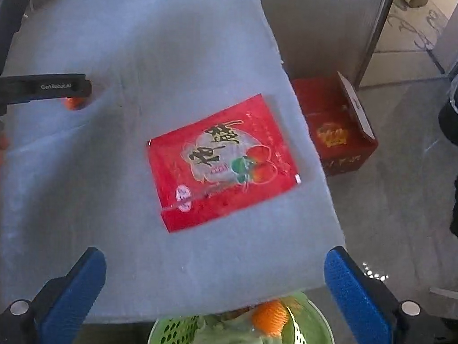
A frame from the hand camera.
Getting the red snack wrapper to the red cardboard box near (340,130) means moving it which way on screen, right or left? right
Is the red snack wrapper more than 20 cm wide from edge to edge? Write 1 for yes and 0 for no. 0
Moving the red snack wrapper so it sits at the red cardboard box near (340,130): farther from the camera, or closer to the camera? farther
